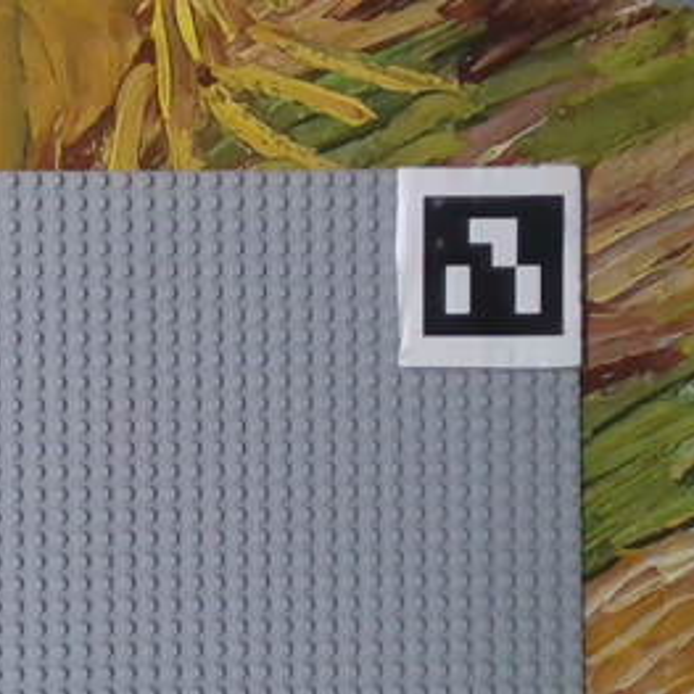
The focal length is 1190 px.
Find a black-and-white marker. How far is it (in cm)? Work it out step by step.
Position in the image: (489, 220)
Edges: (490, 170), (490, 365)
Span in the image = 365 − 170 = 195 px
Actual span ≈ 6.9 cm
Depth = focal length × actual span / span in the image = 1190 × 6.9 / 195 = 42.1 cm
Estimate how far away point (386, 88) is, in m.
0.427
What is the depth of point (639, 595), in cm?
42.6
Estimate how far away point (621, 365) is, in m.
0.427
